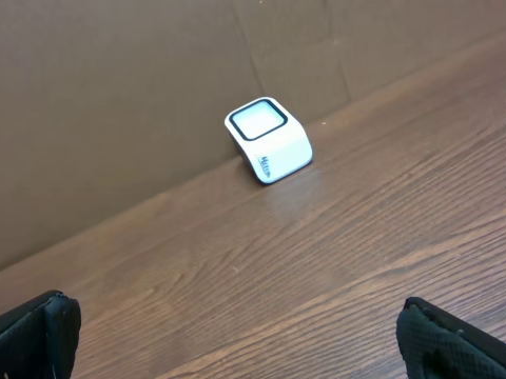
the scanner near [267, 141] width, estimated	9.4 cm
